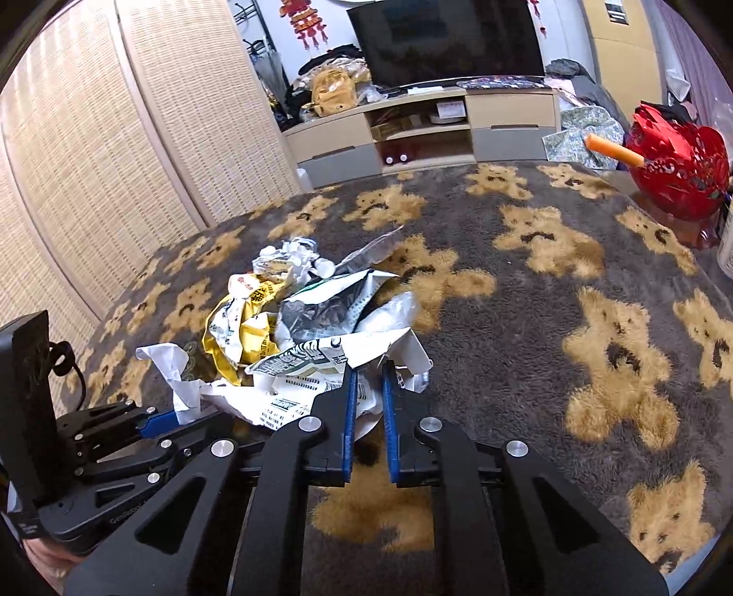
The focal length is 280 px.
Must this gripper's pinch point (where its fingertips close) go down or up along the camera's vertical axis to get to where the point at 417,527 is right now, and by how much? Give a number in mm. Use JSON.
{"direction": "down", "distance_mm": 80}

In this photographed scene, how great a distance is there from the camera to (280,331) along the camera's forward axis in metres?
0.187

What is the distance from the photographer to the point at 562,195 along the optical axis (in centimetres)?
27.9

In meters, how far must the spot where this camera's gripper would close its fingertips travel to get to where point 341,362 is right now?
0.015

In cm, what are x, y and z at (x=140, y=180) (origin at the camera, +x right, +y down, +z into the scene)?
(-63.5, -34.2, 55.1)

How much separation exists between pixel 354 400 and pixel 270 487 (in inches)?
1.80

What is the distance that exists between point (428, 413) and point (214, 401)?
0.138 meters

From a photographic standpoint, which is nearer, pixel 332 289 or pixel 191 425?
pixel 191 425

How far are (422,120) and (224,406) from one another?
1.586 m

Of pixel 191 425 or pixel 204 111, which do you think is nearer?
pixel 191 425

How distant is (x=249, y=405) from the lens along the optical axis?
149 millimetres

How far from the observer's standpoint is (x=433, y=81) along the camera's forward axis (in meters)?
1.222

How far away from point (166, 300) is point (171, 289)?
31 millimetres

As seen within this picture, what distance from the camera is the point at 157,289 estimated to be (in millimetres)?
438

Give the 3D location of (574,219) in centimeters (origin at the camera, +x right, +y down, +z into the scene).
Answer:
(23.1, -9.1, 24.0)

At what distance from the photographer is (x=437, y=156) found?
1.358 m

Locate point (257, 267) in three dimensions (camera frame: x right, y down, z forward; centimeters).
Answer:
(-9.3, -2.9, 23.1)

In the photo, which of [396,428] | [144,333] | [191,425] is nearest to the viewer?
[396,428]

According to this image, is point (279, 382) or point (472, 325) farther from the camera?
point (472, 325)

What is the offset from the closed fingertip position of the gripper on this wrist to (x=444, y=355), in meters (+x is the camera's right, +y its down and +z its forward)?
(0.051, -0.001, 0.053)

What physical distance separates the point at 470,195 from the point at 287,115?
5.704 ft

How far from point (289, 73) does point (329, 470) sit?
217.3 centimetres

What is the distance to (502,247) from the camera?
24.1cm

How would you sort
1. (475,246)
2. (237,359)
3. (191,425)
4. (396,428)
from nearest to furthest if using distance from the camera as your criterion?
(396,428) < (191,425) < (237,359) < (475,246)

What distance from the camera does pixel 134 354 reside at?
0.305m

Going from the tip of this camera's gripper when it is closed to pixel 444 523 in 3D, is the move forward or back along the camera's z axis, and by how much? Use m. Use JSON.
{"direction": "back", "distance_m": 0.084}

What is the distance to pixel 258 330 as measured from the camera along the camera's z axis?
186 millimetres
